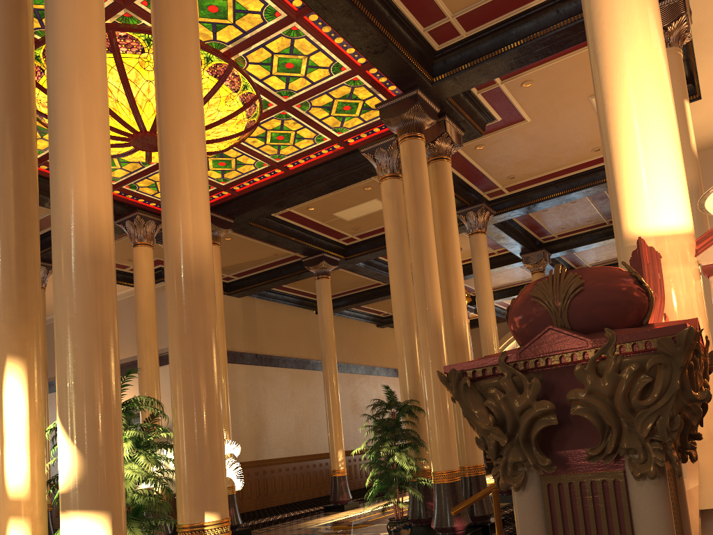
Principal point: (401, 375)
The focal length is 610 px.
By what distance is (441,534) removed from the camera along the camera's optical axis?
7.54 metres

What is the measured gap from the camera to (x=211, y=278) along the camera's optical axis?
448cm

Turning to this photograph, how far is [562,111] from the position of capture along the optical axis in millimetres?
9490

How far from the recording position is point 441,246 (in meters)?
8.70

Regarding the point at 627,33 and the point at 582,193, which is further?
the point at 582,193

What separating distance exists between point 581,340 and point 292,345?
18.1m

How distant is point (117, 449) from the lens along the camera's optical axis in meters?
3.63

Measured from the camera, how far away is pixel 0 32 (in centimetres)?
425

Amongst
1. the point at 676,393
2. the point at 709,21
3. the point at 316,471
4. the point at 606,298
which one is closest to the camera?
the point at 676,393

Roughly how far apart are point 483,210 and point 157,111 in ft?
27.4

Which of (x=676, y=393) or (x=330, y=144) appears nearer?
(x=676, y=393)

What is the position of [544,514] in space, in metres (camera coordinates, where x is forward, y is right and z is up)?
(1.17, 0.27, -0.27)

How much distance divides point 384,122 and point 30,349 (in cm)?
572

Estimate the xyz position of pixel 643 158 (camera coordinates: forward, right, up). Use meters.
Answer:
(2.79, 1.09, 1.00)

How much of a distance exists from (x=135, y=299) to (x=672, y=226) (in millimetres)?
10028

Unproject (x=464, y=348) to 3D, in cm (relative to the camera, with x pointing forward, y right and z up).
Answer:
(850, 85, 38)

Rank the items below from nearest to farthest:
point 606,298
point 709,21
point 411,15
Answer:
point 606,298, point 411,15, point 709,21

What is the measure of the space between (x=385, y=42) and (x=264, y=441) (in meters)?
12.2

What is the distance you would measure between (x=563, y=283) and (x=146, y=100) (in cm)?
764

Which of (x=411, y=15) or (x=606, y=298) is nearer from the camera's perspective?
(x=606, y=298)

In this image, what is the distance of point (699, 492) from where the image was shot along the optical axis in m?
2.61

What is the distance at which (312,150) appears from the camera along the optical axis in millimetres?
9751

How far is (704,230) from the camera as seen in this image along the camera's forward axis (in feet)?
21.6
